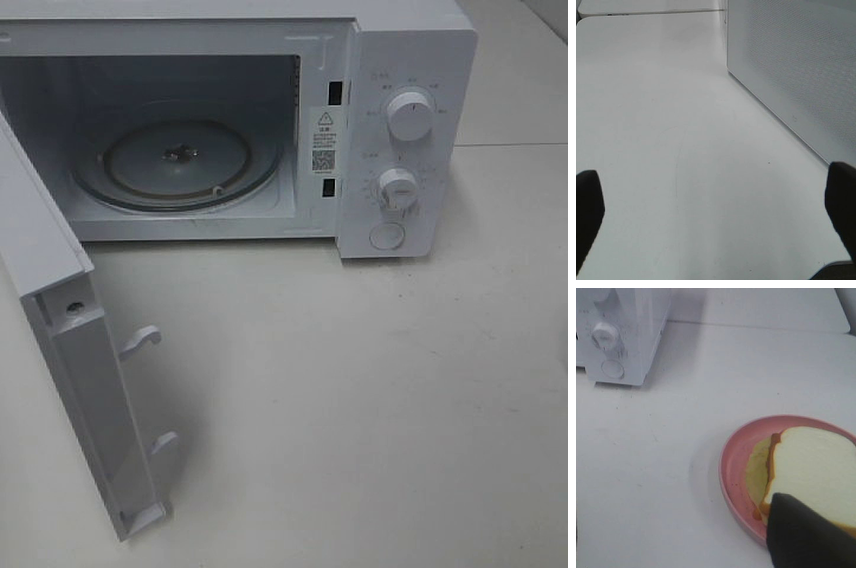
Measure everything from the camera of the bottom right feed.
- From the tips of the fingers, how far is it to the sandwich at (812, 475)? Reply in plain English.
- Measured from the fingertips, the sandwich at (812, 475) is 29.2 cm away.
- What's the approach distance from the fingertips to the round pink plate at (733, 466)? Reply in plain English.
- Only counting the approach direction, the round pink plate at (733, 466) is forward of the fingertip plane by 27.8 cm.
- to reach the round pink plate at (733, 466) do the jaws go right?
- Yes
